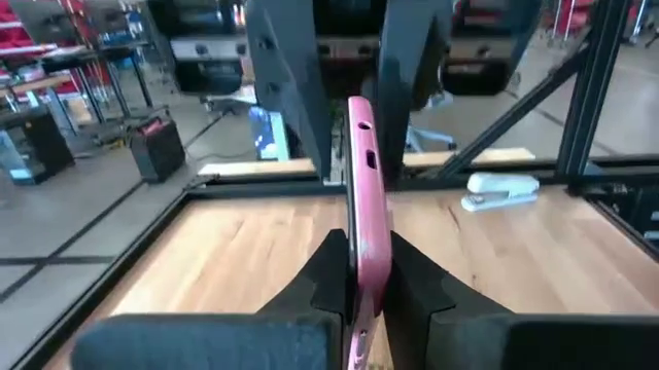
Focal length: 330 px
[INFO] range offset the surface at (87, 53) behind the surface at (437, 17): 3.3 meters
[INFO] the surface at (143, 232) depth estimate: 0.6 meters
[INFO] more distant: the surface at (112, 45) or the surface at (109, 181): The surface at (112, 45)
[INFO] camera depth of the surface at (66, 37): 3.4 meters
[INFO] Distance (the surface at (87, 53), the surface at (109, 181)): 1.7 meters
[INFO] line length the surface at (112, 45) to the surface at (258, 52): 4.6 meters
